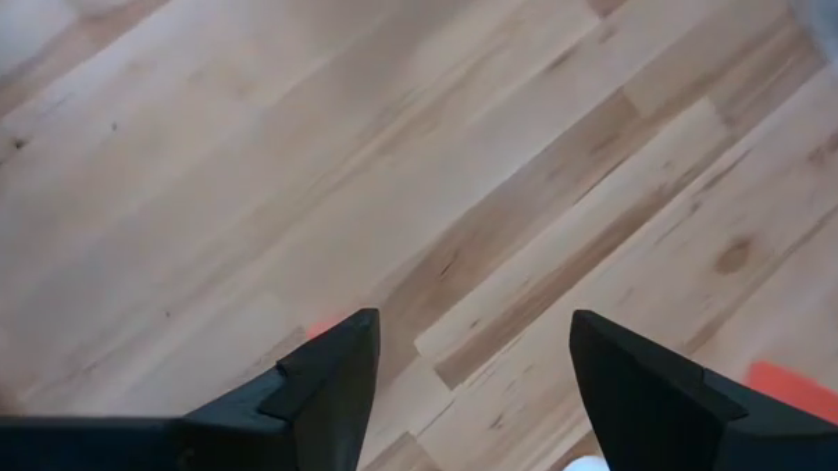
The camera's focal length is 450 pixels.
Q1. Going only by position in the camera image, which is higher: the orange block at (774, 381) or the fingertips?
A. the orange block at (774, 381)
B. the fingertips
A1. B

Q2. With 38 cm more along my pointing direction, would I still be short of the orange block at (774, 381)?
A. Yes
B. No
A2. B

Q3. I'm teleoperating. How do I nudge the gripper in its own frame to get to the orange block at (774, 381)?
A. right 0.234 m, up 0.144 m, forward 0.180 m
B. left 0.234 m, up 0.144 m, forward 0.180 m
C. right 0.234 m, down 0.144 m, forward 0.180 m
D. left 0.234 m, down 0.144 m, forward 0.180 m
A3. C

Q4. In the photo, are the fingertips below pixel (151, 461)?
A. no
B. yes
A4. A

